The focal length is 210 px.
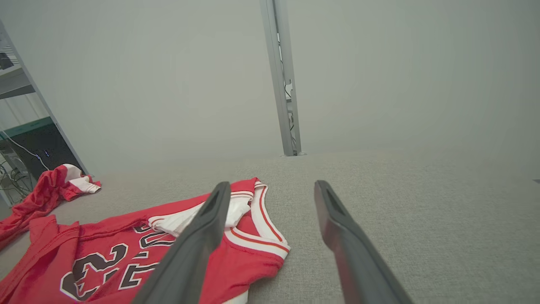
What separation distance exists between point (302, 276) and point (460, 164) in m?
0.35

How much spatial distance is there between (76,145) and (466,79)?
1510 millimetres

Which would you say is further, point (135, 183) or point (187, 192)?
point (135, 183)

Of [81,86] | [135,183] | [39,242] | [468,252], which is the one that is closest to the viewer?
[468,252]

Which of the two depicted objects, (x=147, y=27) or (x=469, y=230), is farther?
(x=147, y=27)

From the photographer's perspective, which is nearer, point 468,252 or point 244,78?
point 468,252

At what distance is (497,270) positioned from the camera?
0.18 metres

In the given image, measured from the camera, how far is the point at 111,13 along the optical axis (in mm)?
665

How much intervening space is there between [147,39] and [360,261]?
0.86 meters

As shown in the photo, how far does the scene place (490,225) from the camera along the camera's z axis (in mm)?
227

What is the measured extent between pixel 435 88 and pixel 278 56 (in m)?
0.49

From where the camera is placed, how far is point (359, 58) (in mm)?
629

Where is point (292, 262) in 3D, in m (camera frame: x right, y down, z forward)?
(0.025, 0.119, 0.224)

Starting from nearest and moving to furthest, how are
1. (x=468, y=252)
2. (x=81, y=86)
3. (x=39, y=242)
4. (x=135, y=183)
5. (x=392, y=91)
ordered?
(x=468, y=252)
(x=39, y=242)
(x=135, y=183)
(x=392, y=91)
(x=81, y=86)

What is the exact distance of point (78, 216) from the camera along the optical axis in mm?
383

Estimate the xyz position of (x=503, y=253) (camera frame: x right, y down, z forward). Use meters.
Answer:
(0.231, 0.101, 0.195)

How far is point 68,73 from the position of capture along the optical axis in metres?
0.78

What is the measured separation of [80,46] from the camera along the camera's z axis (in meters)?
0.73

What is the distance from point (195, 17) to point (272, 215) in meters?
0.66

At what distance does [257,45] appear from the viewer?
652mm

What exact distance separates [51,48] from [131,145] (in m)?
0.46

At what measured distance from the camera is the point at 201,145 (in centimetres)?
83.0

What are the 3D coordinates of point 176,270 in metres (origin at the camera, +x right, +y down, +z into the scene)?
(-0.027, 0.035, 0.061)
